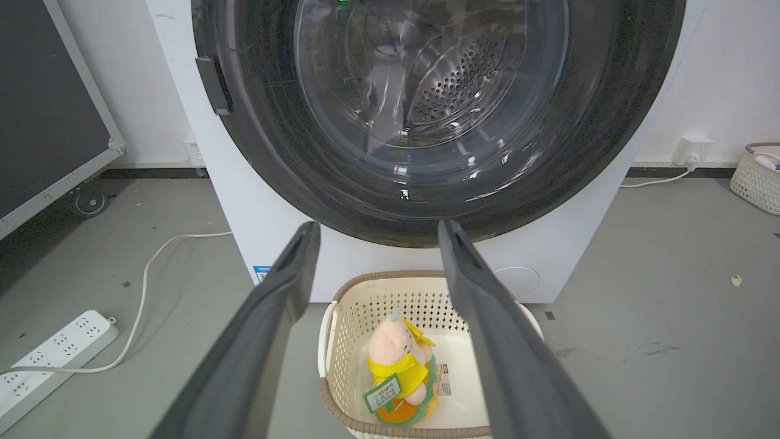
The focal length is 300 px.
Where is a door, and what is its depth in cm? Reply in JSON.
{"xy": [426, 202], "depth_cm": 40.7}
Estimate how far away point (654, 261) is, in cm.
73.4
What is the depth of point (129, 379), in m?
0.533
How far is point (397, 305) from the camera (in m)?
0.552
